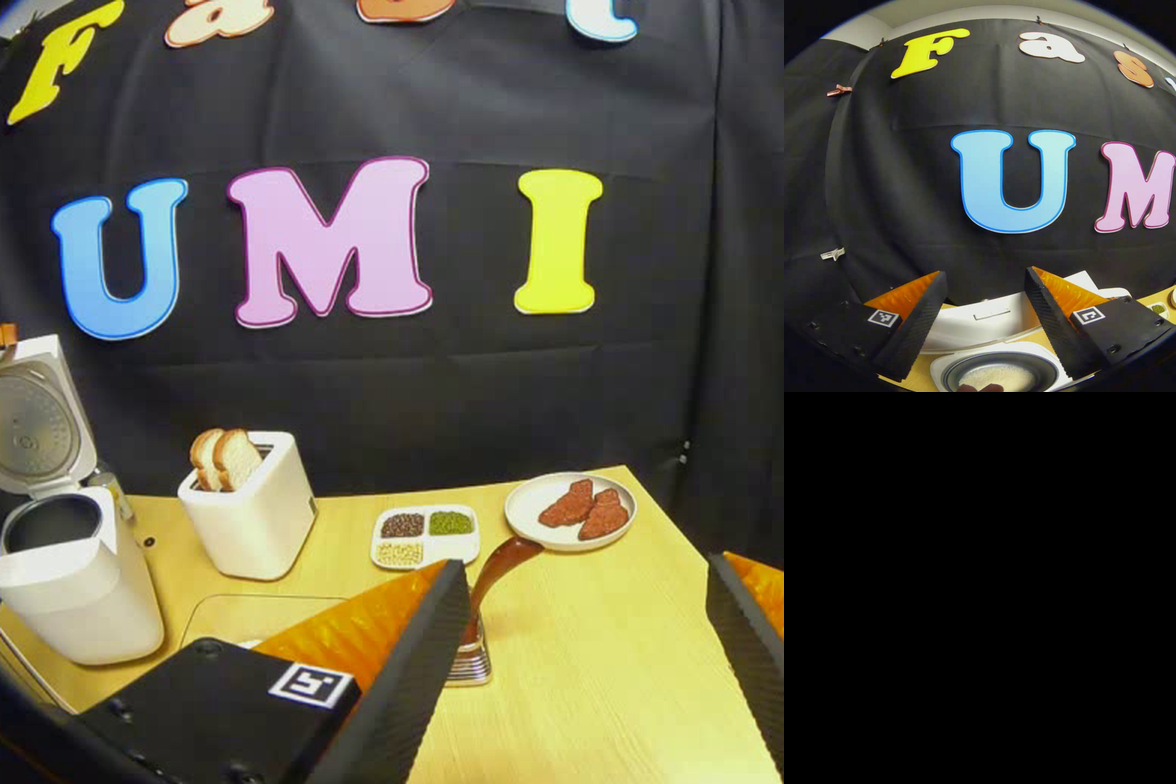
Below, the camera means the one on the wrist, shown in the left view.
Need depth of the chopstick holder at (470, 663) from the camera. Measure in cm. 39.7 cm
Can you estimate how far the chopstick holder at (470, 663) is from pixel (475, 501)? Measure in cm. 39.4 cm
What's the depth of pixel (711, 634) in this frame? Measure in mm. 383 mm
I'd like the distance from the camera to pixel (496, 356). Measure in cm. 88.4 cm
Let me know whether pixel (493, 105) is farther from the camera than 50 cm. yes
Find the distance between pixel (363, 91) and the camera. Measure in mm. 723 mm
